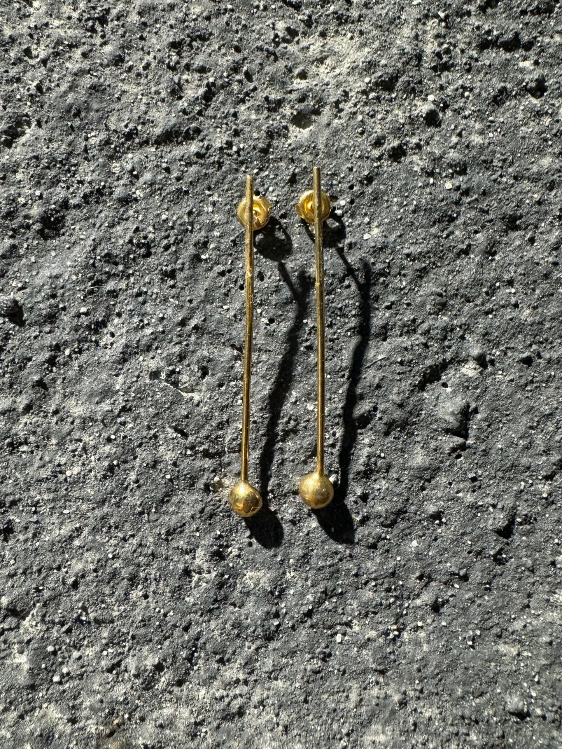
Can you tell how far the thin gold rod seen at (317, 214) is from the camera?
5.0 in
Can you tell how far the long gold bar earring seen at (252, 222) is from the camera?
5.1 in
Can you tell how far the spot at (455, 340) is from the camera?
5.3 in
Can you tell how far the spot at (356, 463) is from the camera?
5.3 in
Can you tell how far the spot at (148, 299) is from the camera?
5.5 in
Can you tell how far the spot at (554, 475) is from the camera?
5.2 in
